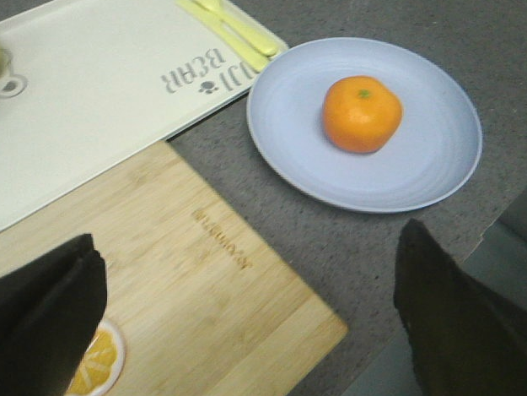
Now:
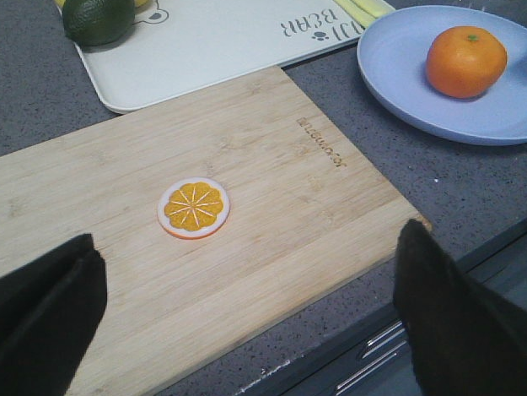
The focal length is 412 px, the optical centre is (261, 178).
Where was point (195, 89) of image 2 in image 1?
[68, 189]
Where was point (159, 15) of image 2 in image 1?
[15, 84]
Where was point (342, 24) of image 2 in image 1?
[231, 67]
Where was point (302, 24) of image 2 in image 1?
[186, 73]
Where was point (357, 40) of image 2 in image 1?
[248, 91]
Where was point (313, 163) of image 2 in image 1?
[215, 269]
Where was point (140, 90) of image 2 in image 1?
[1, 199]
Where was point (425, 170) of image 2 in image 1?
[336, 247]
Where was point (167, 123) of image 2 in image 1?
[37, 247]
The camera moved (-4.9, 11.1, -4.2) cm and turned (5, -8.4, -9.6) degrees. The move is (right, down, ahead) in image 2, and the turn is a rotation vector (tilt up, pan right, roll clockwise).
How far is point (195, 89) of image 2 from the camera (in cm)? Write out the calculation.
Same point in image 1: (68, 189)
Lens distortion: small
Corrected for the turn = (68, 189) rotated by (-5, 8.4, 9.6) degrees = (135, 198)
Parallax in y = 198 - 89 = 109 px
Pixels from centre = 198 - 178 = 20 px
Depth = (focal length * move down - pixels from centre * move ahead) / parallax = (412 * 11.1 - 20 * (-4.2)) / 109 = (4573.2 - (-84)) / 109 = 4657.2 / 109 = 42.7 cm
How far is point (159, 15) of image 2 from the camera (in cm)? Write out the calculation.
Same point in image 1: (15, 84)
Lens distortion: small
Corrected for the turn = (15, 84) rotated by (-5, 8.4, 9.6) degrees = (108, 95)
Parallax in y = 95 - 15 = 80 px
Pixels from centre = 95 - 178 = -83 px
Depth = (focal length * move down - pixels from centre * move ahead) / parallax = (412 * 11.1 - (-83) * (-4.2)) / 80 = (4573.2 - 348.6) / 80 = 4224.6 / 80 = 52.8 cm
